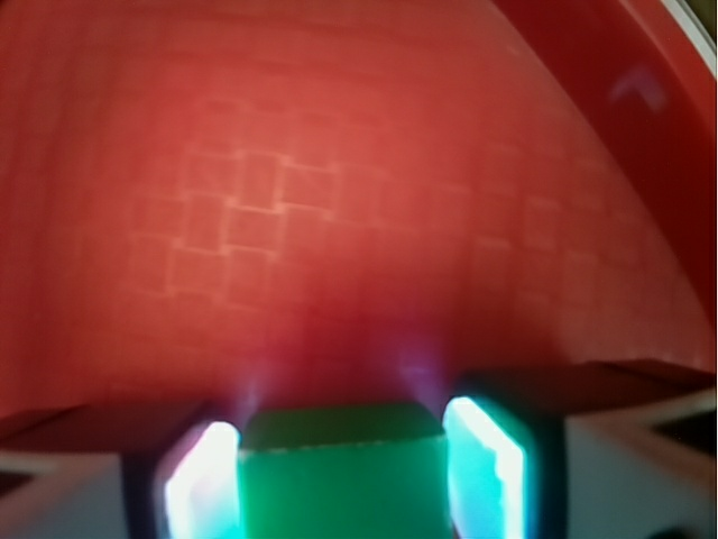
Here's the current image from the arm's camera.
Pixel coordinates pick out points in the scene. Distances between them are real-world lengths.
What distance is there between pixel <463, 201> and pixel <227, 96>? 1.9 in
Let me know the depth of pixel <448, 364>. 2.7 in
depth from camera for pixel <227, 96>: 2.6 in
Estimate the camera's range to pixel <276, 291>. 2.7 in
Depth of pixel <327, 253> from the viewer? 2.7 in
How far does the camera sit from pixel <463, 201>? 2.7 in
